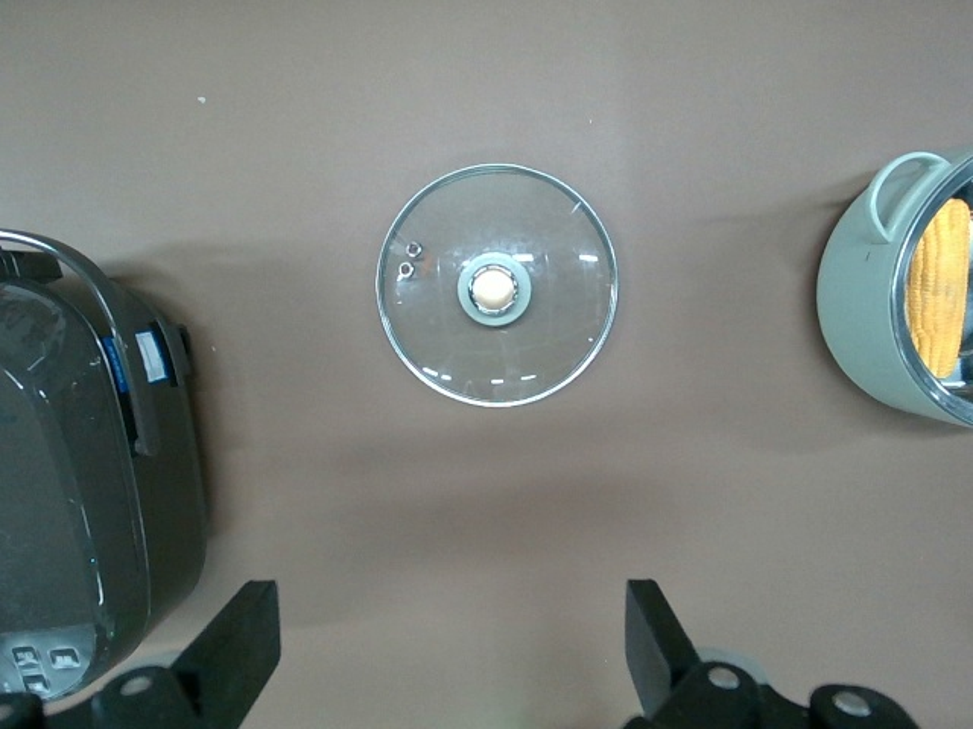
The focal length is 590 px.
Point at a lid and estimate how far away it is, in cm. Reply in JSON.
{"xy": [497, 280], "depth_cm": 54.1}
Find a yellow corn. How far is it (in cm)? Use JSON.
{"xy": [940, 261], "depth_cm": 49.9}
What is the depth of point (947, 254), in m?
0.499
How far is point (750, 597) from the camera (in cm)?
62.4
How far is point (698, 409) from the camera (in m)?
0.599
